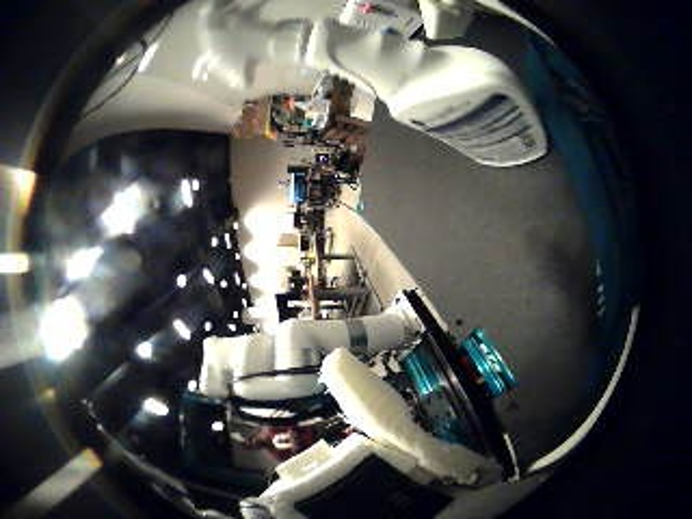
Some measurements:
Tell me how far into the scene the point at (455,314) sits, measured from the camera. I'd estimate 0.197 m.
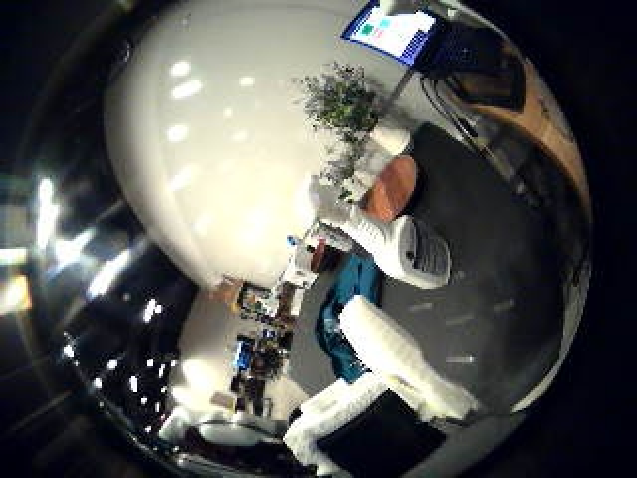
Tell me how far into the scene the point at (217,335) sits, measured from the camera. I'd estimate 3.951 m.
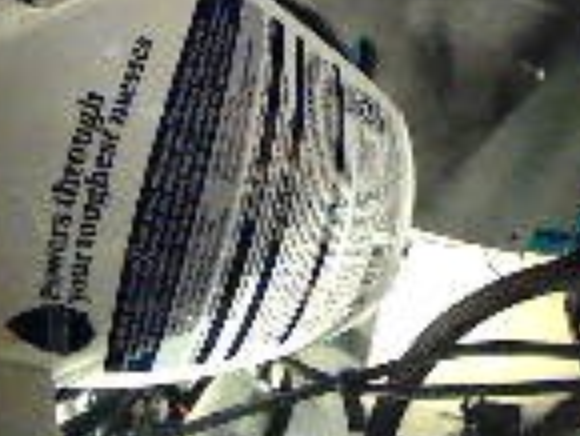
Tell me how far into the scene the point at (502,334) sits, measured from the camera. I'd estimate 1.342 m.
